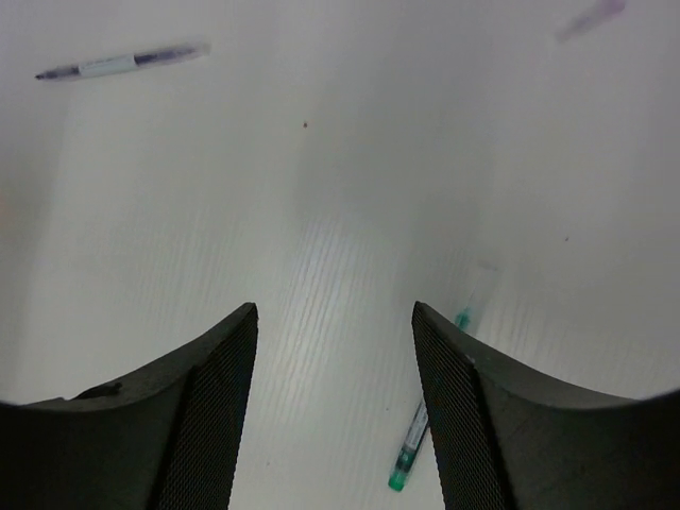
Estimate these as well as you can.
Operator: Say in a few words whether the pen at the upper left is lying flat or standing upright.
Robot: Lying flat
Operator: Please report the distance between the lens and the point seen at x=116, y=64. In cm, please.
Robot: About 29.5 cm
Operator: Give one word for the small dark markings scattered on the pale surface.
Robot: Specks
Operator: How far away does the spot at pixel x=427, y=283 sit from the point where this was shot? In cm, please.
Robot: About 24.4 cm
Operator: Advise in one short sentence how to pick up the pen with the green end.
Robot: Grip it gently around the middle of its barrel, with the jaws closing across its narrow width.
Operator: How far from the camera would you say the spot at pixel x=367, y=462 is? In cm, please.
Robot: About 25.3 cm
